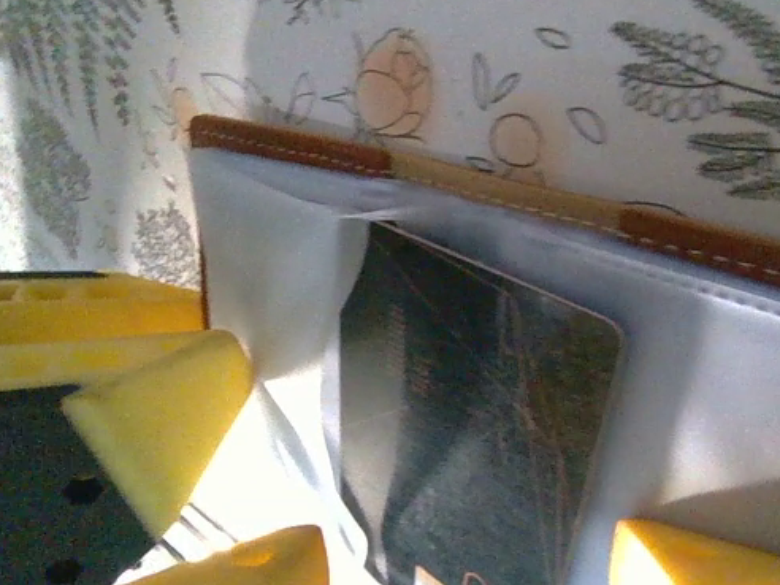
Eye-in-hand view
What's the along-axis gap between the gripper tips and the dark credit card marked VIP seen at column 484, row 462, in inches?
0.6 inches
